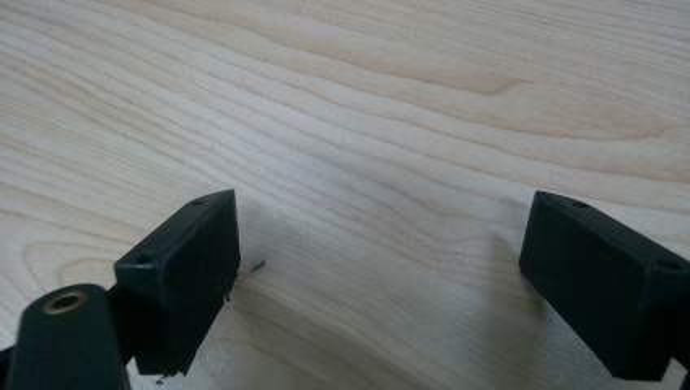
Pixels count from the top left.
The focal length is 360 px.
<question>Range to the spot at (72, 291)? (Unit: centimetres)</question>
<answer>6.1 cm.</answer>
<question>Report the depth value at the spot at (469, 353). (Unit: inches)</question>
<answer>3.7 in.</answer>
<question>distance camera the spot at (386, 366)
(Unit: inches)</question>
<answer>3.7 in.</answer>
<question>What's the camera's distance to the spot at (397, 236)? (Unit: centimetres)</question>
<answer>11.0 cm.</answer>
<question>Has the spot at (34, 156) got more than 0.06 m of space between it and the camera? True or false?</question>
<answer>True.</answer>
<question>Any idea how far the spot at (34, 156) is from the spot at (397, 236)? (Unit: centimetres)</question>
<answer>13.4 cm.</answer>
